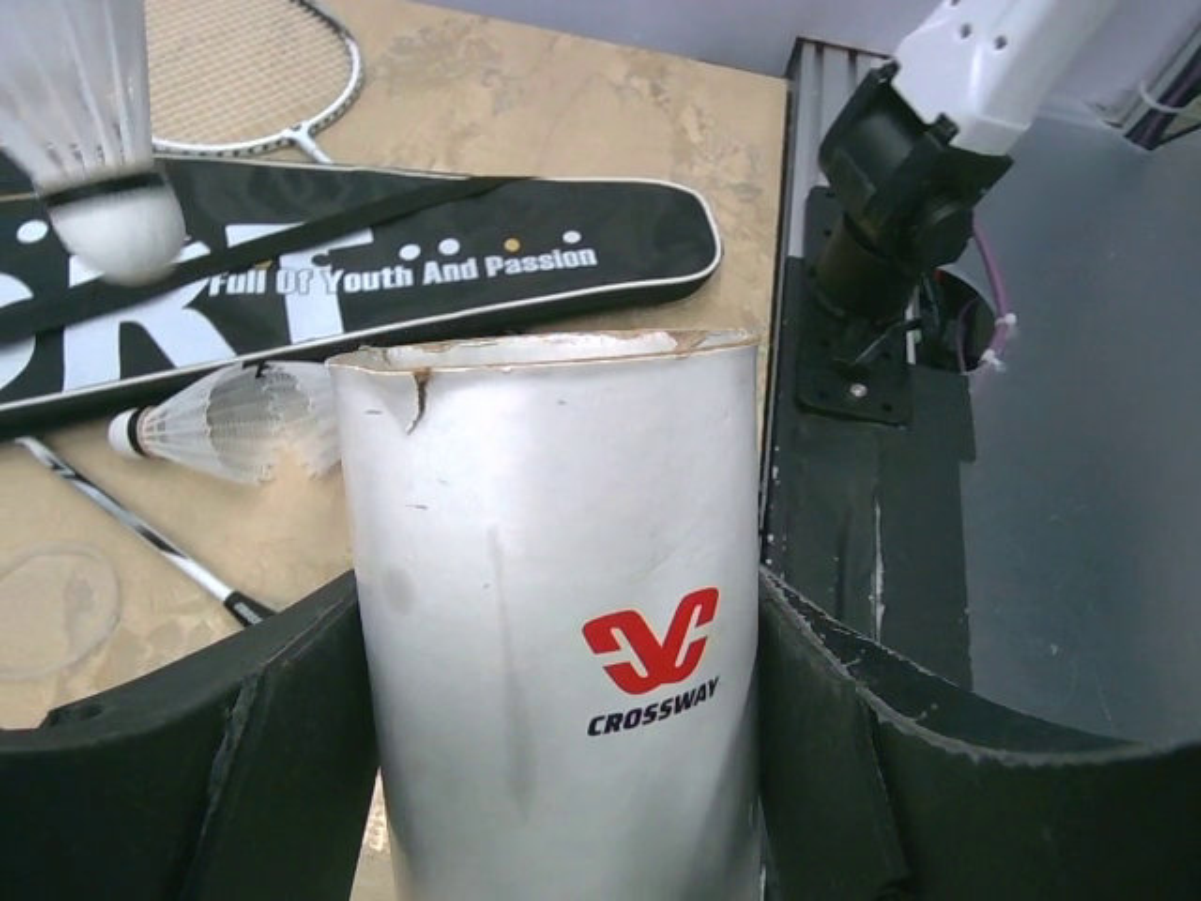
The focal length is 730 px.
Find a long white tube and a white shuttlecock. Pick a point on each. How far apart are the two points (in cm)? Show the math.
Long white tube: pixel (545, 564), depth ≈ 8.7 cm
White shuttlecock: pixel (94, 169), depth ≈ 16.1 cm
Gap in the image plane ≈ 13.2 cm
Depth gap = 16.1 - 8.7 = 7.4 cm
Straight-line distance = √(gap in the image plane² + depth gap²) = √(13.2² + 7.4²) = 15.1 cm
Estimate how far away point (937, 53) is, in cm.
34.3
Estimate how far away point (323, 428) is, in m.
0.396
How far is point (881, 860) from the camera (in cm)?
7.5
